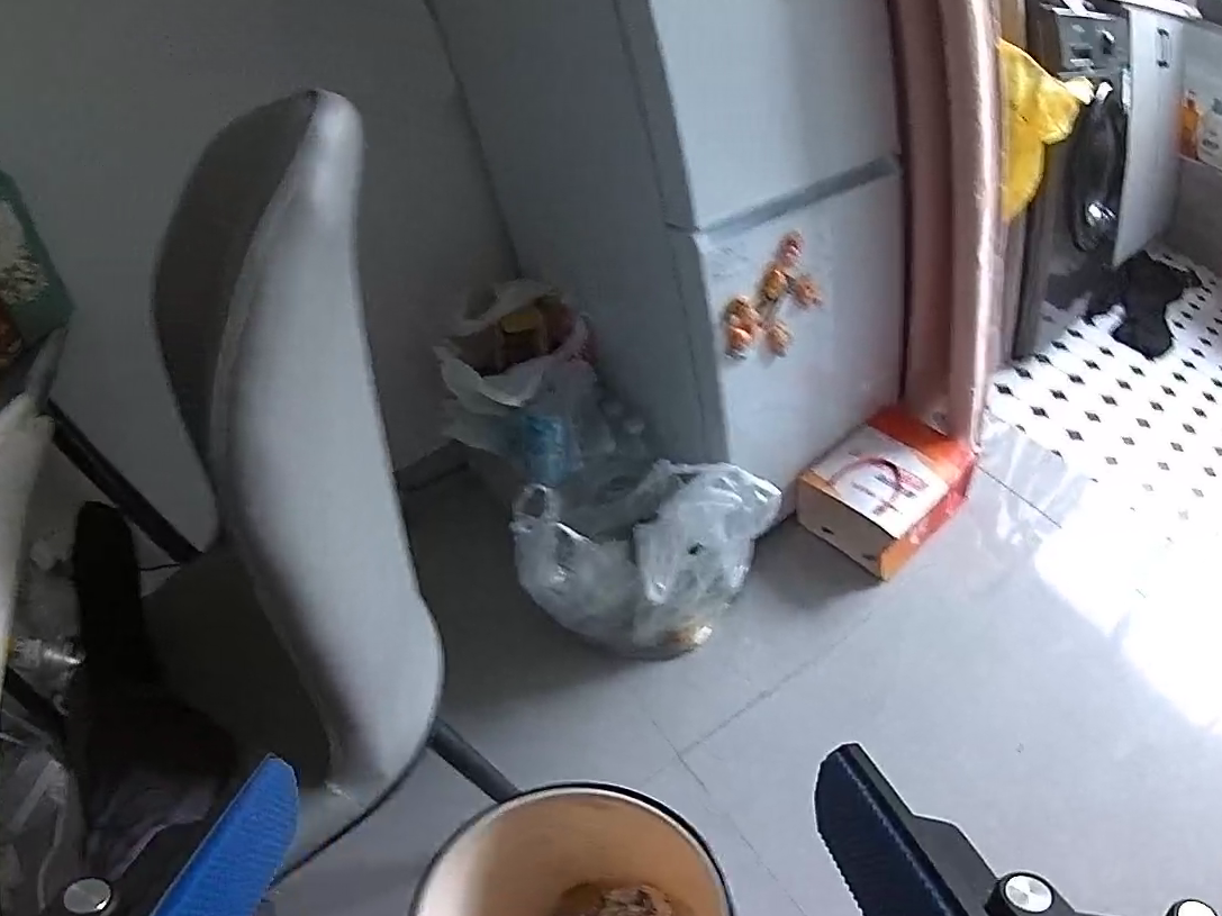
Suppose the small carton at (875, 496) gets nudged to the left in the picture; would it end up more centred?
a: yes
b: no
a
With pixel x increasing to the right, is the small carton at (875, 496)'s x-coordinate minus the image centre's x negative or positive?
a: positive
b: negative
a
